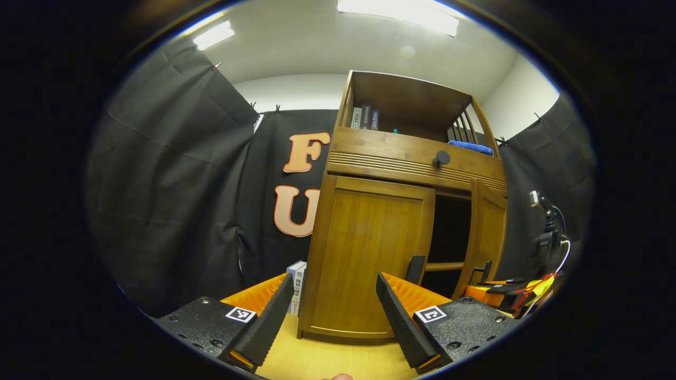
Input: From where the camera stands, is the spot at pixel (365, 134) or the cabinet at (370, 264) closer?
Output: The cabinet at (370, 264).
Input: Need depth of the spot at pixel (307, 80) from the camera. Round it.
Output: 153 cm.
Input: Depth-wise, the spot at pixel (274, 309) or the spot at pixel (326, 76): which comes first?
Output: The spot at pixel (274, 309).
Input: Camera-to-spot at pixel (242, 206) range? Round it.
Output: 88 cm.
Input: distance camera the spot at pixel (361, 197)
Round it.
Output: 34 cm.
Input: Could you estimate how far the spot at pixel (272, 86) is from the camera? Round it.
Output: 156 cm.
